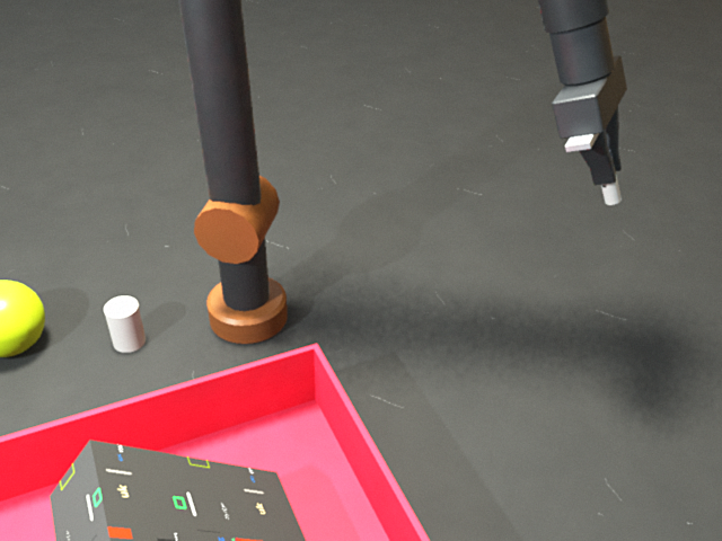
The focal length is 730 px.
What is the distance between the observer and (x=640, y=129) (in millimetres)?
1239

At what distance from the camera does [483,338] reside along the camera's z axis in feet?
2.717

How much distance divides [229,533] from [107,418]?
7.27 inches

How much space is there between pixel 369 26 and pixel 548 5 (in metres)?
1.077

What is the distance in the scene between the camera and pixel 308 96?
4.307 feet

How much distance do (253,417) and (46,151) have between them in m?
0.649

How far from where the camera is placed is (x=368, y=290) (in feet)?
2.927

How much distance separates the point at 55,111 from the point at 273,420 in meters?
0.793

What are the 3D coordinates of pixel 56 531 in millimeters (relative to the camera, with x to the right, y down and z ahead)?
(-208, 179, 507)

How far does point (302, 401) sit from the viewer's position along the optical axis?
0.744 meters

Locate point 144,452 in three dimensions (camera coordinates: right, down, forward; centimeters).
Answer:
(-15.8, 13.3, 54.2)

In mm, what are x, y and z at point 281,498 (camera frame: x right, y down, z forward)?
(-65, 186, 600)

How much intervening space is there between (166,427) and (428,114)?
0.774 metres

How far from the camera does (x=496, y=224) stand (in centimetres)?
100.6

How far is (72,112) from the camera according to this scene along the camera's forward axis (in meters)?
1.247

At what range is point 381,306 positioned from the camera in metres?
0.870

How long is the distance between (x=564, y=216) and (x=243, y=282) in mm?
485

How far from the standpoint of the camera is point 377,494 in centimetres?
62.6
